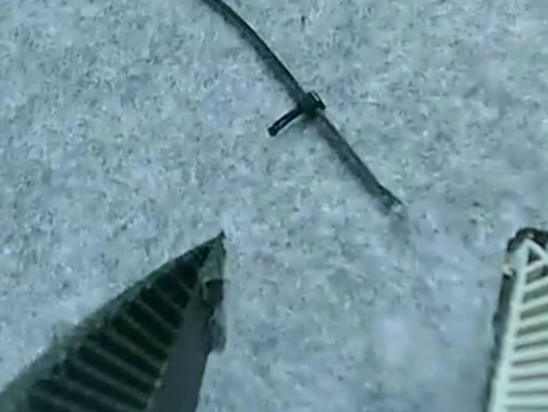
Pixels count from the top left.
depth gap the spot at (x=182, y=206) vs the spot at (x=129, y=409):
3.0 inches
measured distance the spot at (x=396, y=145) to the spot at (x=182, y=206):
2.1 inches
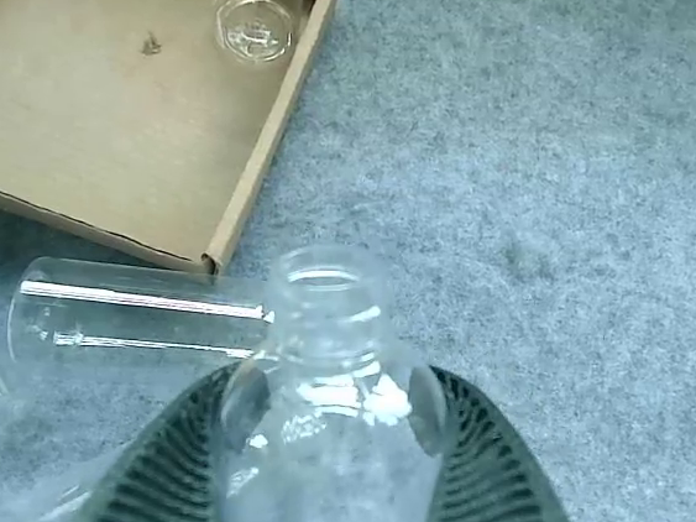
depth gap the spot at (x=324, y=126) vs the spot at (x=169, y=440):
6.5 inches
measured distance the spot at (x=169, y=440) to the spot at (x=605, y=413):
8.3 inches
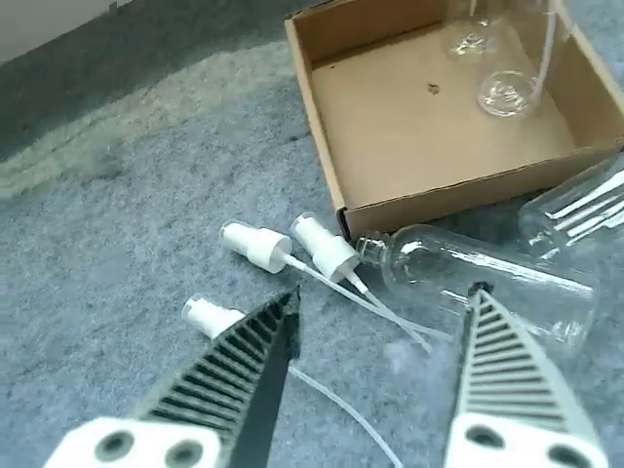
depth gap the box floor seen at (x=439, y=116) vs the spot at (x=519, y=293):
3.2 inches
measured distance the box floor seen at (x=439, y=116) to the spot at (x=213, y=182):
6.1 inches
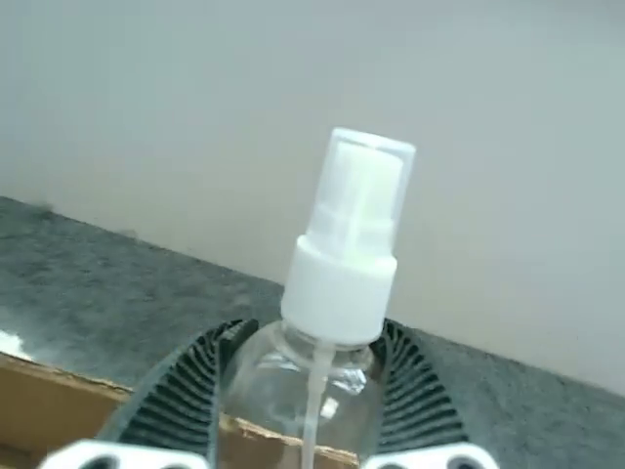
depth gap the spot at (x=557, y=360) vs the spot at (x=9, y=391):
5.4 inches
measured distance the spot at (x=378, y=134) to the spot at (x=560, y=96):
3.8 inches
